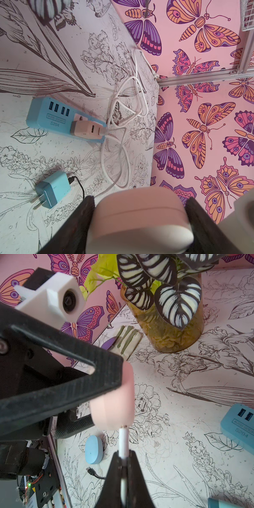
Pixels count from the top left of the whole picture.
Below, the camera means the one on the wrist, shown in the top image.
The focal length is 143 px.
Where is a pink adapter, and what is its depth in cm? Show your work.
Position in the image: (87, 130)
Opposite edges: (71, 125), (104, 134)
Size in the image = √((104 − 71)² + (134 − 125)²) = 34 px
True size ≈ 6.6 cm
Depth = focal length × true size / size in the image = 143 × 6.6 / 34 = 27.8 cm
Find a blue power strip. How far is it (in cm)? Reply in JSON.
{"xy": [46, 114], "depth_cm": 22.9}
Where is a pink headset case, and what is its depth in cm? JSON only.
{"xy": [139, 218], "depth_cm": 7.5}
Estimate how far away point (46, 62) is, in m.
0.26
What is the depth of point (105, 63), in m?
0.40
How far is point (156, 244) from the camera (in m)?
0.08
